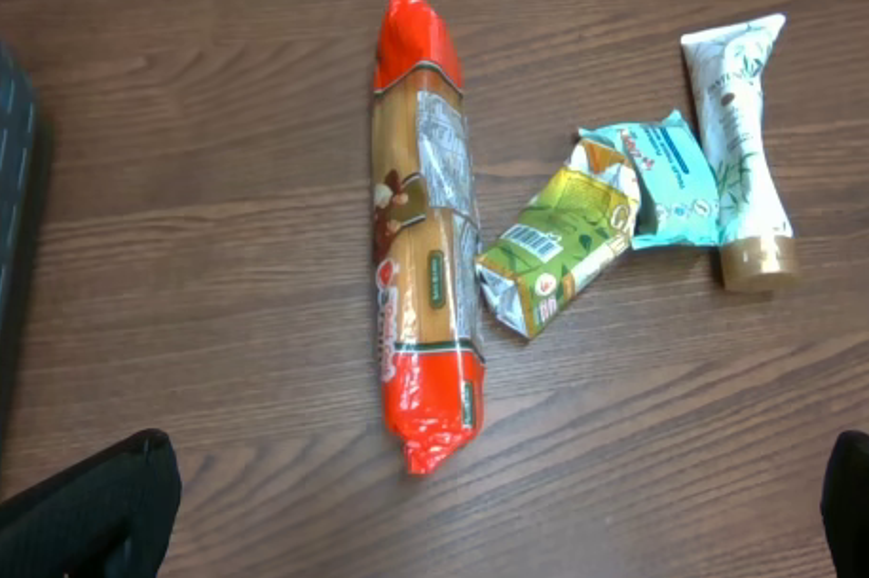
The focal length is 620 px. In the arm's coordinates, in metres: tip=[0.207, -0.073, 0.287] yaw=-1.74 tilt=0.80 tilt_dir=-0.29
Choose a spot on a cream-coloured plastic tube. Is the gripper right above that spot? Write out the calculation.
Cream-coloured plastic tube: pixel (725, 50)
Spot straight below the gripper: (429, 464)
Error right in the image ~ 0.199 m
Error up in the image ~ 0.280 m
Image right, in the arm's axes = (cos(yaw), sin(yaw)) = (cos(-1.74), sin(-1.74)) = (-0.168, -0.986)
Image up, in the arm's axes = (-sin(yaw), cos(yaw)) = (0.986, -0.168)
Move = error right * image right + error up * image up = 0.199 * (-0.168, -0.986) + 0.280 * (0.986, -0.168) = (0.243, -0.243) m
Target = tip + move = (0.207, -0.073) + (0.243, -0.243) = (0.450, -0.316) m
Length of the move = sqrt(0.243**2 + (-0.243)**2) = 0.344 m
Lined up (within 0.02 m)? 0.344 >= 0.02, so no
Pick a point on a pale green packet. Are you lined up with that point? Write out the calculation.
Pale green packet: pixel (680, 205)
Spot straight below the gripper: (429, 464)
Error right in the image ~ 0.151 m
Error up in the image ~ 0.157 m
Image right, in the arm's axes = (cos(yaw), sin(yaw)) = (cos(-1.74), sin(-1.74)) = (-0.168, -0.986)
Image up, in the arm's axes = (-sin(yaw), cos(yaw)) = (0.986, -0.168)
Move = error right * image right + error up * image up = 0.151 * (-0.168, -0.986) + 0.157 * (0.986, -0.168) = (0.129, -0.175) m
Target = tip + move = (0.207, -0.073) + (0.129, -0.175) = (0.336, -0.248) m
Length of the move = sqrt(0.129**2 + (-0.175)**2) = 0.217 m
Lined up (within 0.02 m)? 0.217 >= 0.02, so no
